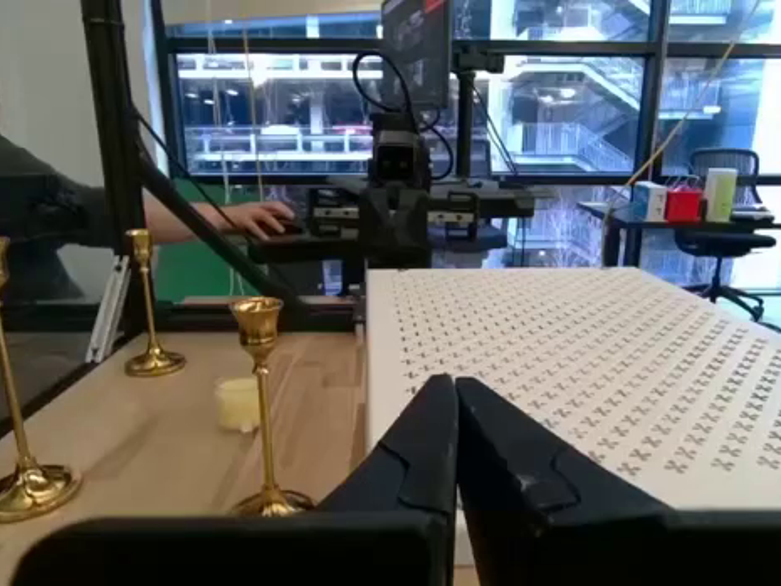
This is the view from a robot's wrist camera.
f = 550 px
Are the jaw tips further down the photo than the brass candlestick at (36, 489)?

No.

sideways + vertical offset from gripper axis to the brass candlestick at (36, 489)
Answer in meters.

Move 0.286 meters left and 0.211 meters down.

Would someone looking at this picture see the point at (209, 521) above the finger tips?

No.

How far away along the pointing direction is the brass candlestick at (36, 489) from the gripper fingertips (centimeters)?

22.5 centimeters forward.

